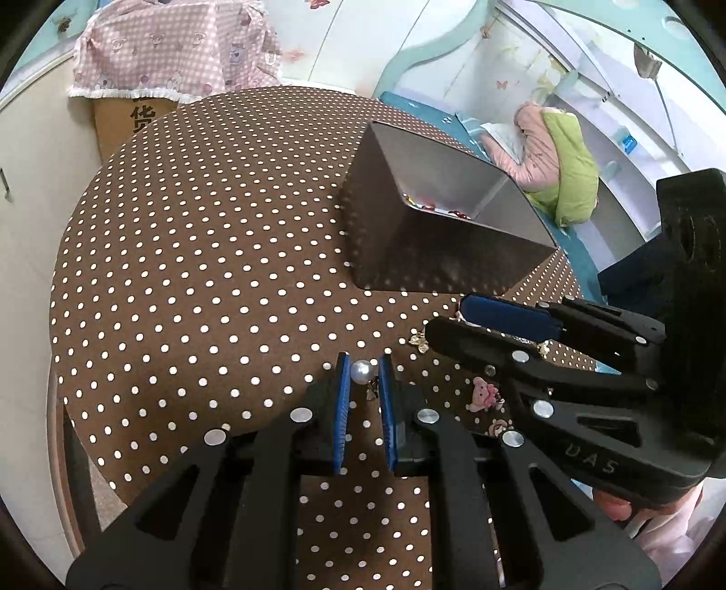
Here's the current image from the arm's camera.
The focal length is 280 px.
<question>What's the range from the camera to the pearl near column 361, row 371, in cm?</question>
<answer>12.3 cm</answer>
<question>Which one is closer up, point column 399, row 152 or point column 418, row 106?</question>
<answer>point column 399, row 152</answer>
<question>How far off is point column 541, row 258 from whoever took this picture, in cm?</question>
<answer>17.6 cm</answer>
<question>Checking: how far is point column 311, row 217 from my camera right now, in cm?</question>
<answer>18.8 cm</answer>
<question>Tell me how far into the scene point column 288, row 227 sits, measured from the camera. Use cm.</question>
<answer>17.6 cm</answer>
